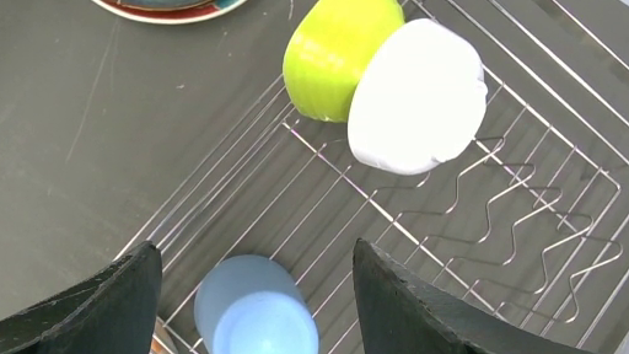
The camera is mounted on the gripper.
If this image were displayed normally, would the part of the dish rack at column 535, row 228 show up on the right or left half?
right

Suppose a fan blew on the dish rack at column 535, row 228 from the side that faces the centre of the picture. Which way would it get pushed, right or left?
right

